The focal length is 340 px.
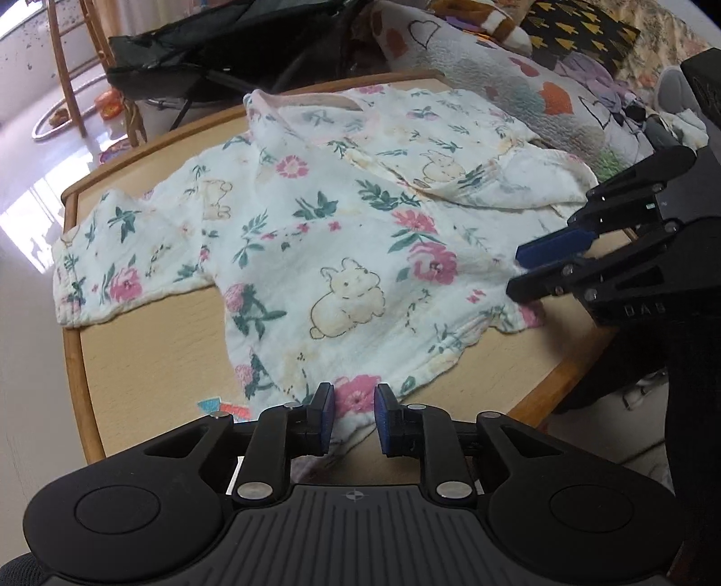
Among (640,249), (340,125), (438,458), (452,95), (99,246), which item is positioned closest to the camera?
(438,458)

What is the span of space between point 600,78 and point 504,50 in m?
0.344

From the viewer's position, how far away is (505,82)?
27.10 inches

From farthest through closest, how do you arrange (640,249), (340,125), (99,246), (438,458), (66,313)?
(340,125), (99,246), (66,313), (640,249), (438,458)

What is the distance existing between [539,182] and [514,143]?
65mm

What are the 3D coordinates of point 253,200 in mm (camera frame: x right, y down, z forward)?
(-74, -80, 225)

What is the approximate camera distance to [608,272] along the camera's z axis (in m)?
0.122

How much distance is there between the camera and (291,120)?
28.6 centimetres

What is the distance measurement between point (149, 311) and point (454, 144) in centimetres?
29.1

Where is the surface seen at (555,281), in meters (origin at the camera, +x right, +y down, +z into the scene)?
(0.105, -0.017, 0.156)

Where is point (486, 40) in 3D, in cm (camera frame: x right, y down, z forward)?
(40.8, -85.1, 73.7)

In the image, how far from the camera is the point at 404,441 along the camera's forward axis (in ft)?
0.328

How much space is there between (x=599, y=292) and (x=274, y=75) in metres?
0.802

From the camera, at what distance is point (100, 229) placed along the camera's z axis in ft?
0.648

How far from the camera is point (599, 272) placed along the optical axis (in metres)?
0.125

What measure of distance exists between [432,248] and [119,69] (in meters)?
0.652

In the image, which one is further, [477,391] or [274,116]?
[274,116]

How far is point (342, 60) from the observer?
1.053 metres

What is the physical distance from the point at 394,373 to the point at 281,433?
9.9 cm

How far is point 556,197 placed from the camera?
0.808 feet

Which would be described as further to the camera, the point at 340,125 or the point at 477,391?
the point at 340,125

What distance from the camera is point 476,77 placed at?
741mm
